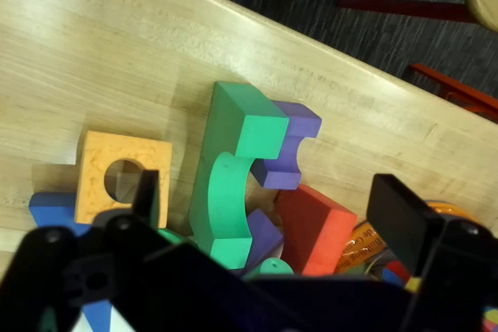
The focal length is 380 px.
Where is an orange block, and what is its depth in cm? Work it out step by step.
Location: (319, 222)
Edge pixels: (282, 220), (343, 248)
Size in the image = √((343 - 282)² + (248 - 220)²) = 67 px
True size ≈ 6.4 cm
Distance = focal length · true size / size in the image = 380 · 6.4 / 67 = 36.3 cm
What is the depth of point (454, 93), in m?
1.323
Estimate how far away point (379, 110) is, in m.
0.409
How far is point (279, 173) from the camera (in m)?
0.363
